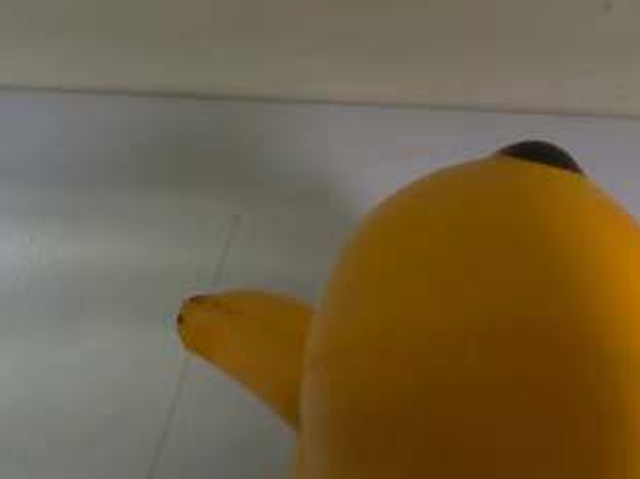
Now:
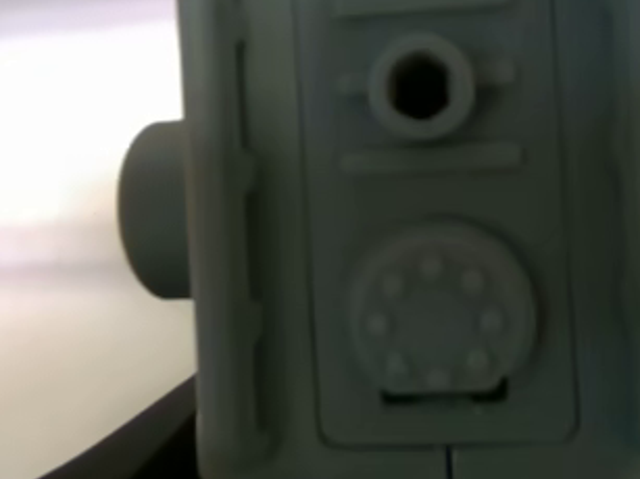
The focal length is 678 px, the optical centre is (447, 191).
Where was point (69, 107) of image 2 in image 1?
out of view
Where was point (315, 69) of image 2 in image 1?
out of view
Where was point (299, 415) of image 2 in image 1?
out of view
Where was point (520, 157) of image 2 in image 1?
out of view
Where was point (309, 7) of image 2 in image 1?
out of view
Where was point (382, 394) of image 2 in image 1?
out of view
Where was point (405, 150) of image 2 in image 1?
out of view
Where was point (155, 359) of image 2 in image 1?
out of view
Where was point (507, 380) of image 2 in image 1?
moved
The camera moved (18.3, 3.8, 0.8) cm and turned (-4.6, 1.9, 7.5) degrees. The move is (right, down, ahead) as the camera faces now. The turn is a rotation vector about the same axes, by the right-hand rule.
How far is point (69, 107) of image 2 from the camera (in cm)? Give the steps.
Match in image 1: out of view, so can't triangulate
Depth: about 17.1 cm
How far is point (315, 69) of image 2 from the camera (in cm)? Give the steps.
Match in image 1: out of view, so can't triangulate
Depth: about 6.6 cm
